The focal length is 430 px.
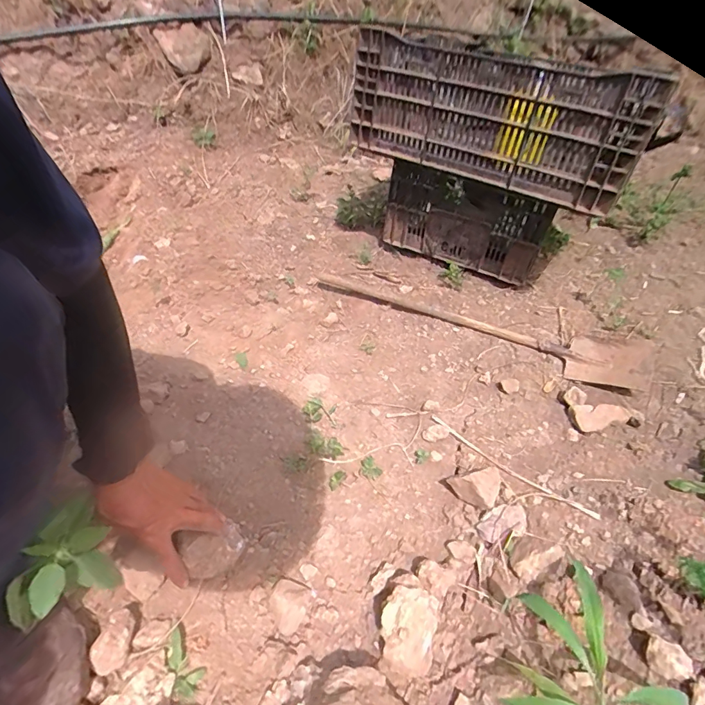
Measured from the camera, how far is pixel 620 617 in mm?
517

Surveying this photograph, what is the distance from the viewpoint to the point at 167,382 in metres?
0.784

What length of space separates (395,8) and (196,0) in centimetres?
91.7

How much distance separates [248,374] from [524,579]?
56.7 centimetres

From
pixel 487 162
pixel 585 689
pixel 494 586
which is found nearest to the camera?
pixel 585 689

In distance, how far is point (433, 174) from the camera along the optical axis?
1001mm

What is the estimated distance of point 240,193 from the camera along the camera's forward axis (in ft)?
5.011

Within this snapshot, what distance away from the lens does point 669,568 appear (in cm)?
58.2

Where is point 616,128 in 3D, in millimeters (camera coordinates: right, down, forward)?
(485, -412, 788)

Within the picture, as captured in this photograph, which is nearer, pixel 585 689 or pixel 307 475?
pixel 585 689

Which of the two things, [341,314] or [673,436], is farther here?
[341,314]

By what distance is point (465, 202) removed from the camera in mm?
1127

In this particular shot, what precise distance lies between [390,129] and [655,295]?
85.1 centimetres

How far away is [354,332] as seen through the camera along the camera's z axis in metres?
1.003

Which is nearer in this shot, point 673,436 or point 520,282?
point 673,436

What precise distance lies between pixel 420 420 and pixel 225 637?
17.38 inches

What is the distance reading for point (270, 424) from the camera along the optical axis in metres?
0.750

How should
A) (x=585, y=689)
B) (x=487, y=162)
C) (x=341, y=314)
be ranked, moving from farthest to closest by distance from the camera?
(x=341, y=314) → (x=487, y=162) → (x=585, y=689)

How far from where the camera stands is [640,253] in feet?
4.554

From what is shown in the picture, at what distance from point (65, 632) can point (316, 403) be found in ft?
1.492

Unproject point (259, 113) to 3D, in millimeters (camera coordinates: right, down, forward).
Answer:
(-397, -1015, 1818)

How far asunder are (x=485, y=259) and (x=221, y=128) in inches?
51.44

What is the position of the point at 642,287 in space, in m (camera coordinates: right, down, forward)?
(0.815, -0.181, 1.204)
